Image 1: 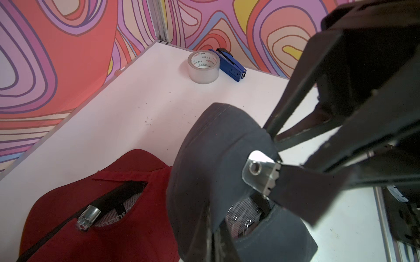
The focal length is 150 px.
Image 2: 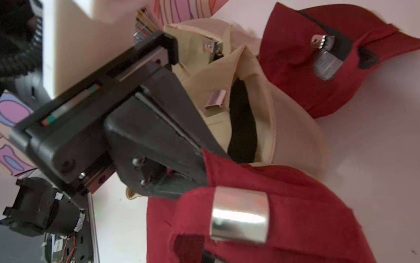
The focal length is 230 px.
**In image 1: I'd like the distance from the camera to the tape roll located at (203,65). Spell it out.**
forty-six centimetres

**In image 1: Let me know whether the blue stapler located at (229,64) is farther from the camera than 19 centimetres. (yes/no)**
yes

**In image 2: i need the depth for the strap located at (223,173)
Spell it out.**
ten centimetres

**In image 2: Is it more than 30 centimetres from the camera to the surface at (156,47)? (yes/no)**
no

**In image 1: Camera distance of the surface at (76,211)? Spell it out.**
twenty-one centimetres

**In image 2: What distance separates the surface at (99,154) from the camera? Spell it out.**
twelve centimetres

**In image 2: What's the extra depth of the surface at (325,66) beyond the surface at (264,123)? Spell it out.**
eight centimetres

